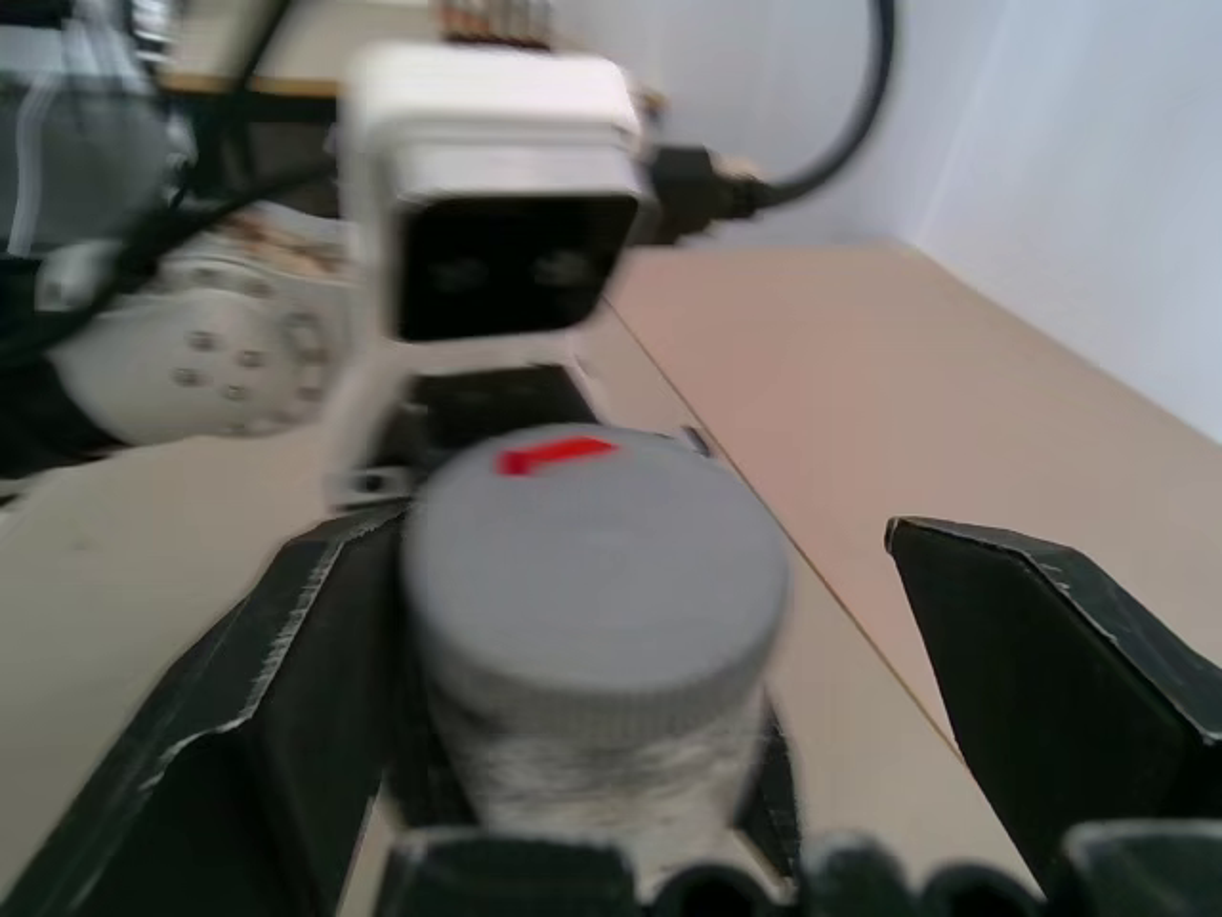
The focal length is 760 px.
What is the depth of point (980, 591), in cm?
8.2
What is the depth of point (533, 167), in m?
0.109
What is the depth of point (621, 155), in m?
0.115
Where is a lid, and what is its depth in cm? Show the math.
Position in the image: (600, 574)
Opposite edges: (404, 567), (787, 595)
Size in the image = √((787 − 404)² + (595 − 567)²) = 384 px
Real size ≈ 4.4 cm
Depth = focal length × real size / size in the image = 760 × 4.4 / 384 = 8.7 cm
